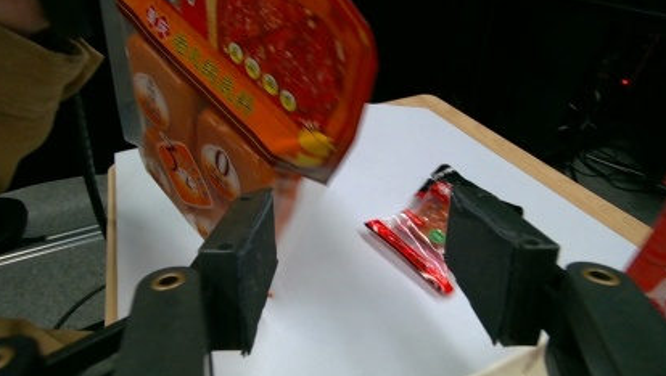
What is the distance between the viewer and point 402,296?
32.4cm

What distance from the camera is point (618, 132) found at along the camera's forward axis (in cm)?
177.8

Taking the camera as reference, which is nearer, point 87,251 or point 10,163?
point 10,163

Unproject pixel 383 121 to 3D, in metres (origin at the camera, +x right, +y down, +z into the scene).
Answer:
(0.085, -0.113, 0.591)

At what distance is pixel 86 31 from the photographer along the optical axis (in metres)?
0.25

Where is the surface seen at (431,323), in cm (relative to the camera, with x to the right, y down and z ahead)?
(8.6, 11.8, 30.4)

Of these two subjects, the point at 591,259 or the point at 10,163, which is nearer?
the point at 10,163

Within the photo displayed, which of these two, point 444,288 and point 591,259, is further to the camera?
point 591,259

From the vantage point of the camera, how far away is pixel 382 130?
0.56 meters

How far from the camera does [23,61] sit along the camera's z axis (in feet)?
0.82

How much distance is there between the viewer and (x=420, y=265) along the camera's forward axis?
33.8cm

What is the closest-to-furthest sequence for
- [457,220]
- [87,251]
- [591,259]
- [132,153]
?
[457,220], [591,259], [132,153], [87,251]

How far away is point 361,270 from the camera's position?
1.141 ft

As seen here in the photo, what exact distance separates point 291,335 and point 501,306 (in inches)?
9.86

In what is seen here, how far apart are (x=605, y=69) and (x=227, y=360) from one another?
1.95 metres

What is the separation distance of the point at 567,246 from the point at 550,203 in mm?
74

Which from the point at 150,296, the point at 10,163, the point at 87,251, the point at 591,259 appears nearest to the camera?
the point at 150,296

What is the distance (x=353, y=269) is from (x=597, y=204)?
34.2 centimetres

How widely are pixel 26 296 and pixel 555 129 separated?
2.02 metres

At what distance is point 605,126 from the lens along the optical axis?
1.74 m

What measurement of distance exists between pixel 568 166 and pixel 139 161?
1.77m

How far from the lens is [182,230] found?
1.258 ft

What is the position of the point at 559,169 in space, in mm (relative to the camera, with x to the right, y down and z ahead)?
(1050, -86, 1617)
